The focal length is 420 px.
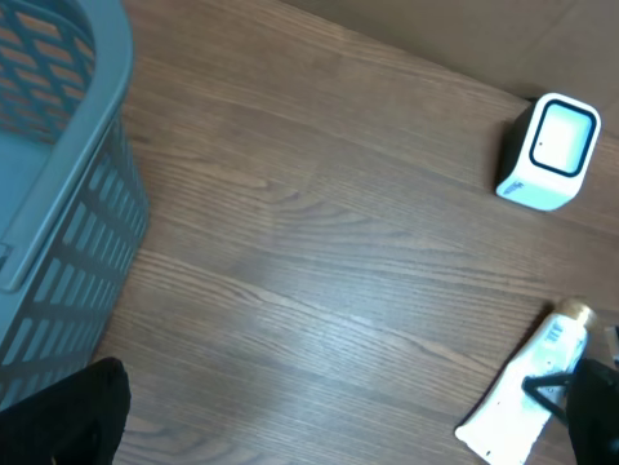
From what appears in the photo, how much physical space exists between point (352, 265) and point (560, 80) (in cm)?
37.6

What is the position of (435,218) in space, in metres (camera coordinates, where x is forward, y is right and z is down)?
(0.521, 0.160, -0.017)

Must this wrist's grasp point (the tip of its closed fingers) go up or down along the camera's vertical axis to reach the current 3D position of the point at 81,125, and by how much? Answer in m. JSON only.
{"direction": "up", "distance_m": 0.087}

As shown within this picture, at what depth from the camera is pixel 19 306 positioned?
8.03 inches

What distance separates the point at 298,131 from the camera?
1.732ft

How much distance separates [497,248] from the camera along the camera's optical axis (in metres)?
0.521

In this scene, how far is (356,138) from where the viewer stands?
535 millimetres

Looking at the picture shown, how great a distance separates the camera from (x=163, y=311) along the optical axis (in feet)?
1.509

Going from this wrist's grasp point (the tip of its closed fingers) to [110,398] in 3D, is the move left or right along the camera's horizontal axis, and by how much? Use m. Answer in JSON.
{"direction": "left", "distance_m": 0.048}

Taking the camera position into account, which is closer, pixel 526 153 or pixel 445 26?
pixel 526 153

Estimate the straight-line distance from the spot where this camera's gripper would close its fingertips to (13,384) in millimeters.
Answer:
250

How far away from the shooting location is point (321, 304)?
1.574 feet

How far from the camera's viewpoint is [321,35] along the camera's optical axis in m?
0.566

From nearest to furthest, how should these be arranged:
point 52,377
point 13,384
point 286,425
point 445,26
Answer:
point 13,384, point 52,377, point 286,425, point 445,26

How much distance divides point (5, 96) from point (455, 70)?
52.3 cm

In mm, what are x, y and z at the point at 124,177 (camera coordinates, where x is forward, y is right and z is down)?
(326, -138, -41)

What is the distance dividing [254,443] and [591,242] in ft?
1.629

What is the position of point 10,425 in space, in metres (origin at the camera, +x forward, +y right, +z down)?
(0.068, -0.046, 0.030)

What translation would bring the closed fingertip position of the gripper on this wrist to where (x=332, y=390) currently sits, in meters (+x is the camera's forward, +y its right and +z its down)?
(0.364, 0.019, 0.140)

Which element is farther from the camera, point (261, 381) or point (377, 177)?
point (377, 177)

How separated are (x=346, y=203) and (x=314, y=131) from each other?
0.334ft

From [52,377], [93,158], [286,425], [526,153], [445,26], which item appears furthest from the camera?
[445,26]

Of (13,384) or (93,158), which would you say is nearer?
(93,158)

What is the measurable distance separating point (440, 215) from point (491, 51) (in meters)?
0.228

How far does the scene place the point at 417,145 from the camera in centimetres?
54.3

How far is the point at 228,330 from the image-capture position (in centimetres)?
46.3

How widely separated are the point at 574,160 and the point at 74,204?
0.520 m
